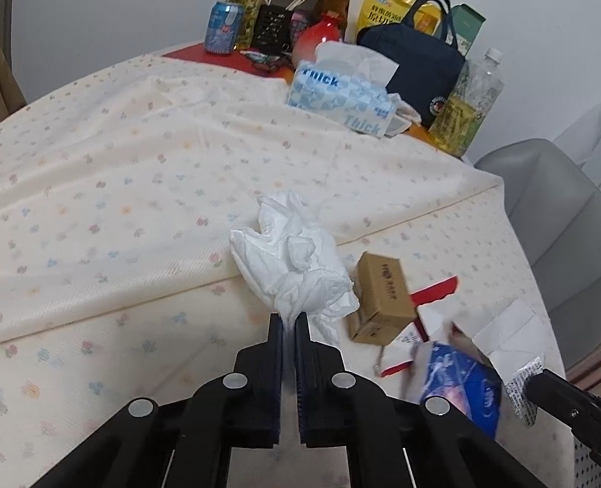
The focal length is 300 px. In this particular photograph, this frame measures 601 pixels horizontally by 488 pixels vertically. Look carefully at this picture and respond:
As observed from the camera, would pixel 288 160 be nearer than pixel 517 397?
No

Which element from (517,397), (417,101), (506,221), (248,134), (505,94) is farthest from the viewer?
(505,94)

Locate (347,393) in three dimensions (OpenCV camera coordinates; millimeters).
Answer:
(13, 40, 75)

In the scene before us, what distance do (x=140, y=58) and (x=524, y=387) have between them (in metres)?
0.640

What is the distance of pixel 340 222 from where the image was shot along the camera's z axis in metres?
0.221

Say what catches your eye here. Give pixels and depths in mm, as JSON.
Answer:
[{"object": "can", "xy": [224, 28], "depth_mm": 474}, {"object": "crumpled white tissue", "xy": [296, 261], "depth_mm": 130}, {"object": "blue packet", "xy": [459, 389], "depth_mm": 144}, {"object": "small brown box", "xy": [382, 298], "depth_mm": 158}, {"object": "navy bag", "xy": [414, 58], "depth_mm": 483}, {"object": "flowered tablecloth", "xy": [88, 206], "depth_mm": 170}]

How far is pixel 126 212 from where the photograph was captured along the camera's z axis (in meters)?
0.179

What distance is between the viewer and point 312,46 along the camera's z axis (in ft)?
1.626

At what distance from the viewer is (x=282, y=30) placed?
0.624 metres

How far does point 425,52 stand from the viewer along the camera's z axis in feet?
1.546

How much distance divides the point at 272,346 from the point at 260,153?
0.717ft

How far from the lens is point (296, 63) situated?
0.542 meters

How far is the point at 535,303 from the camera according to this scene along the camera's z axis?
0.278 meters

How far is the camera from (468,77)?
0.430 metres

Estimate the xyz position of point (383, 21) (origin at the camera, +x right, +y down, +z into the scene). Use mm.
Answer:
(206, -528, 563)

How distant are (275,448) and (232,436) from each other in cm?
7.2

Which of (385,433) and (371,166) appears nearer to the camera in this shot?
(385,433)

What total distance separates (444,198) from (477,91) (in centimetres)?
29.2
